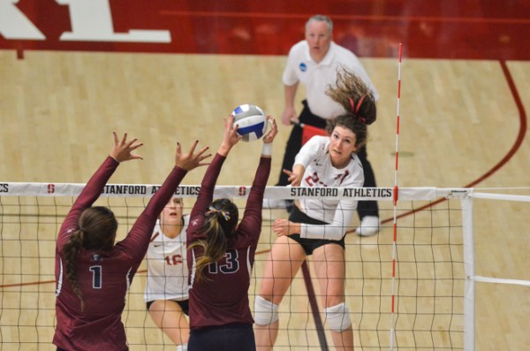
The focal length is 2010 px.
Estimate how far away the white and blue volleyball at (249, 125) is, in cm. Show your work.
Endpoints: (249, 104), (249, 142)
Real size ≈ 29.1 cm
Size in the image = 142 − 104 = 38 px
Distance = focal length × real size / size in the image = 2010 × 29.1 / 38 = 1539.2 cm
